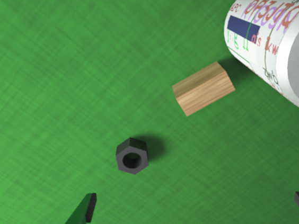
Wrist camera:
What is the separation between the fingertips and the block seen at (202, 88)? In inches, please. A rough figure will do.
5
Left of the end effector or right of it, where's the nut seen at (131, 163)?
left
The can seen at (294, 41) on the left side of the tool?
No
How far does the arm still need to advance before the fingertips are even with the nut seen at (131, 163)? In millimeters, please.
135
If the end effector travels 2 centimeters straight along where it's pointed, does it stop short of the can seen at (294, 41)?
Yes
